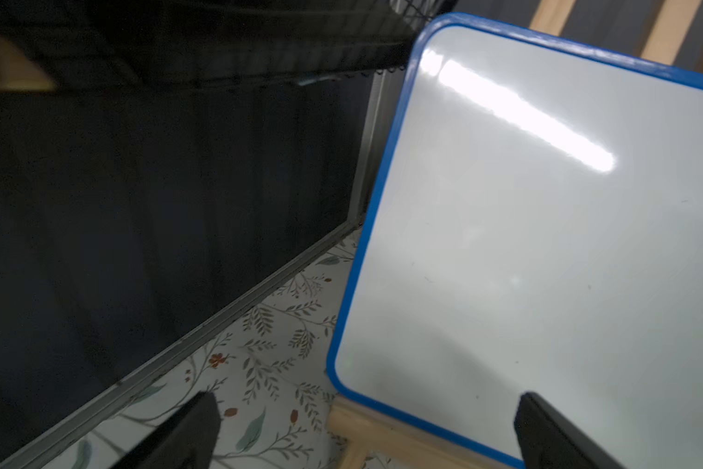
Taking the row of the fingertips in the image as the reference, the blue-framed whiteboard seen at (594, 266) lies above it.
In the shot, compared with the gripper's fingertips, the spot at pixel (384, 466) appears lower.
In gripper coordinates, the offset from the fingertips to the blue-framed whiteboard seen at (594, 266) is 12 cm right, 0 cm up and 7 cm forward.
